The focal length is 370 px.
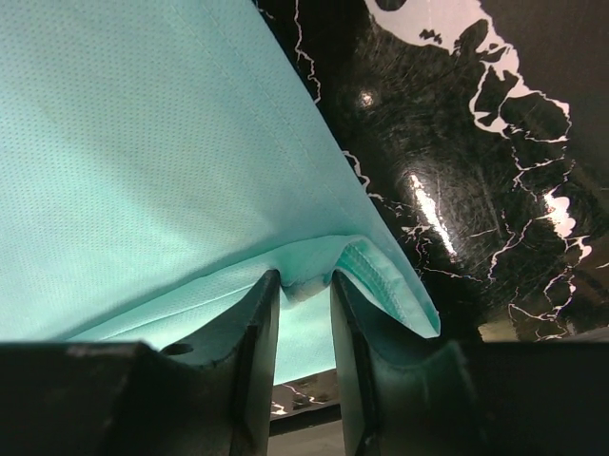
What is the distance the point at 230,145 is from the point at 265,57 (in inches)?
1.20

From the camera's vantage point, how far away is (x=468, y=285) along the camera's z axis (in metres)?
0.190

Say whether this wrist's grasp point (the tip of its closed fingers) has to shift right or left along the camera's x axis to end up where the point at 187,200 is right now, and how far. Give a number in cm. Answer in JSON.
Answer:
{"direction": "left", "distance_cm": 4.2}

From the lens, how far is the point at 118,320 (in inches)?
7.10

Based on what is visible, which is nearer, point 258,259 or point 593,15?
point 593,15

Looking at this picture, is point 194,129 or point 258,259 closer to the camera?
point 194,129

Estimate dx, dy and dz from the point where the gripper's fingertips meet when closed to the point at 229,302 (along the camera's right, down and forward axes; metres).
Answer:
(-0.034, 0.013, 0.020)

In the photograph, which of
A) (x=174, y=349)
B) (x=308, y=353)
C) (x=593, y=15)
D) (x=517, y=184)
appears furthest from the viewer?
(x=308, y=353)

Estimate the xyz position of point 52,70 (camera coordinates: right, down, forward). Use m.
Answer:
(-0.069, -0.044, 0.100)

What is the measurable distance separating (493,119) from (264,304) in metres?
0.094

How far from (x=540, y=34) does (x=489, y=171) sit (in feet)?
0.155

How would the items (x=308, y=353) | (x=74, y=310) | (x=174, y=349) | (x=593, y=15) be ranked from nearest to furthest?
(x=174, y=349) < (x=593, y=15) < (x=74, y=310) < (x=308, y=353)

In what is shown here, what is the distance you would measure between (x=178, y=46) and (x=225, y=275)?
9.3 centimetres

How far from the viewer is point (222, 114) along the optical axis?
113 mm

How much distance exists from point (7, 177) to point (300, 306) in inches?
4.91

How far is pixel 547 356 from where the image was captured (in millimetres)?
33

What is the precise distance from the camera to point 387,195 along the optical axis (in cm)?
14.2

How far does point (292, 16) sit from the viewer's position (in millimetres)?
96

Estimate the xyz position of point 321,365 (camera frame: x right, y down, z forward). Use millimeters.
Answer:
(8, 81, 225)

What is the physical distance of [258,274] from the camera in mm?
158

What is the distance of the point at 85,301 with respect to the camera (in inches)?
6.85

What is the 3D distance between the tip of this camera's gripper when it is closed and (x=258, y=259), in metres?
0.022

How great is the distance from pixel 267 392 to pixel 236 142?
77 mm

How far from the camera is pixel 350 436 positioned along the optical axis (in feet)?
0.289

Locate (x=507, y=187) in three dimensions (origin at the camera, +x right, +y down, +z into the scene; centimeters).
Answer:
(7.7, -1.7, 14.3)

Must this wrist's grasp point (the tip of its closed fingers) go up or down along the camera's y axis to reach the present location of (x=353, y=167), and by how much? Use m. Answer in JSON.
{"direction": "up", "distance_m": 0.042}
